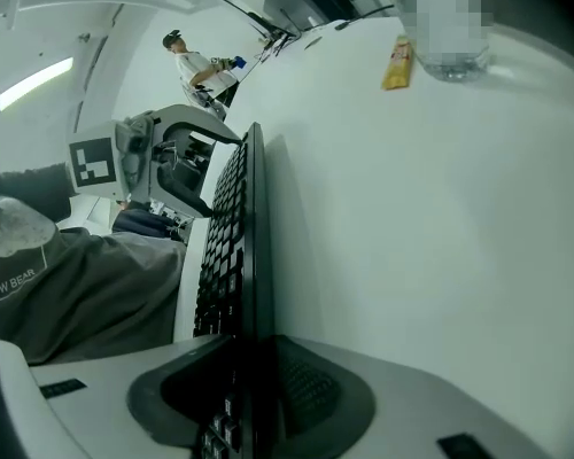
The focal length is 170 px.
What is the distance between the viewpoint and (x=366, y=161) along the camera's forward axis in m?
0.129

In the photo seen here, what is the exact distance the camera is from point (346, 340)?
85mm

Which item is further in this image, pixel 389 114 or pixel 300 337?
pixel 389 114

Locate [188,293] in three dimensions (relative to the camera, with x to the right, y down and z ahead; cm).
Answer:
(-17.1, 11.1, 26.2)

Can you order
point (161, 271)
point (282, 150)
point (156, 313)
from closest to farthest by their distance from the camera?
point (282, 150)
point (156, 313)
point (161, 271)

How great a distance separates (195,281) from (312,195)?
0.231m

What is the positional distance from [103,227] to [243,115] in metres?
3.853

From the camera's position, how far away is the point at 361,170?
0.422 feet

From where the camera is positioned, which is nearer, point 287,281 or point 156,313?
point 287,281

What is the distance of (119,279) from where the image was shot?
228mm

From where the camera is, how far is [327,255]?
11.9cm

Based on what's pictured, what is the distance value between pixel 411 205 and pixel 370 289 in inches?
2.13

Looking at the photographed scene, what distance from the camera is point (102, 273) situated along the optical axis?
0.676 feet

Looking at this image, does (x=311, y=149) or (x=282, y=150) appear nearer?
(x=311, y=149)

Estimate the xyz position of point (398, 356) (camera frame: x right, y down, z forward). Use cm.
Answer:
(5.7, 5.8, 6.6)

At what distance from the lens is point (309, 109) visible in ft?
0.731

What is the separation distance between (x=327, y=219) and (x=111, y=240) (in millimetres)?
409

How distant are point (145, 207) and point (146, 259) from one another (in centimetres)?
214.6

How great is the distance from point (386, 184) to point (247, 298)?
0.122 metres

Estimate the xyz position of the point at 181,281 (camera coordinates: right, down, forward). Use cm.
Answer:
(-21.9, 10.8, 31.2)

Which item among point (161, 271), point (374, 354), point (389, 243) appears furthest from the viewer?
point (161, 271)

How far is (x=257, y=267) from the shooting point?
0.122 m

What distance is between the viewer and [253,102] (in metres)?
0.490
